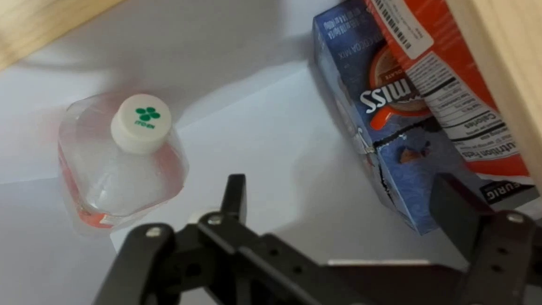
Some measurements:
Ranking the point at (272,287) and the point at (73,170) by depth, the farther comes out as the point at (73,170).
